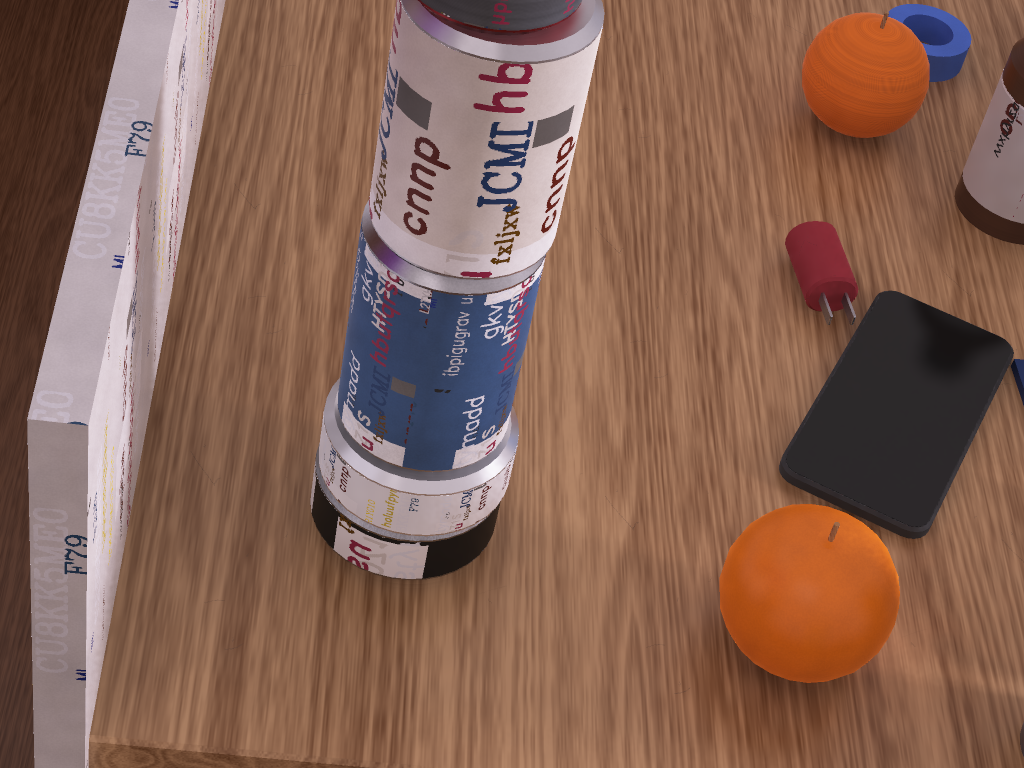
<question>What's the depth to the surface at 942,462 (millimeters)?</question>
<answer>Around 985 mm</answer>
<question>So how far away from us is the charger near 822,269 in this picture (millimeters)?</question>
<answer>Around 1050 mm</answer>
<question>How far away from the viewer does the phone near 897,414 sit (millimeters)?</question>
<answer>Around 1004 mm</answer>
